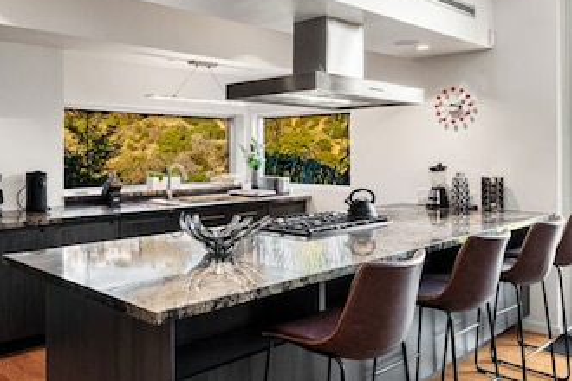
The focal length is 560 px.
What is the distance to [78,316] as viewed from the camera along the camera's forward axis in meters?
2.27

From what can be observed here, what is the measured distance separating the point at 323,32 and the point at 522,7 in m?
1.95

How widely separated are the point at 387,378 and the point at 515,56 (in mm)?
2819

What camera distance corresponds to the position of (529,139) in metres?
4.56

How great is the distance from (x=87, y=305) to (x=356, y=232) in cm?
168

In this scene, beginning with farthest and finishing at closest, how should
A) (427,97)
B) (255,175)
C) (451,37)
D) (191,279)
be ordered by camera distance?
(255,175) → (427,97) → (451,37) → (191,279)

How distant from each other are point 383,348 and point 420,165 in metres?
3.31

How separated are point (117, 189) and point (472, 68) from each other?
10.6 feet

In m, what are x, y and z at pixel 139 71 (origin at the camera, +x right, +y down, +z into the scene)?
(-1.45, -1.17, 5.36)

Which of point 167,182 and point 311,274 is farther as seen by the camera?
point 167,182

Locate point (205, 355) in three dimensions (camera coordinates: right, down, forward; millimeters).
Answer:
(-329, 663, 2237)

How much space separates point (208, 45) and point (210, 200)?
169 centimetres

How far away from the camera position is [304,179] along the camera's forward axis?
264 inches

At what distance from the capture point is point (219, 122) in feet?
21.8

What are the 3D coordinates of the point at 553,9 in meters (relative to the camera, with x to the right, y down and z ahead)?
(1.96, -1.35, 4.38)

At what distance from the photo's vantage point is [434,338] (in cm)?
351

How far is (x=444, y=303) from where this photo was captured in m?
2.75

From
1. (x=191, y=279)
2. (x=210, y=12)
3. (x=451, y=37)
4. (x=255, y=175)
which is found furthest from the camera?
(x=255, y=175)

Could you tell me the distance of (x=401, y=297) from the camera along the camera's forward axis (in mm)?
2113

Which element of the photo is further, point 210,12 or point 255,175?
point 255,175

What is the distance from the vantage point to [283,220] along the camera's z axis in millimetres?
3553

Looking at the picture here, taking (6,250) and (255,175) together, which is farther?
(255,175)

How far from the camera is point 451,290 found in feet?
8.96
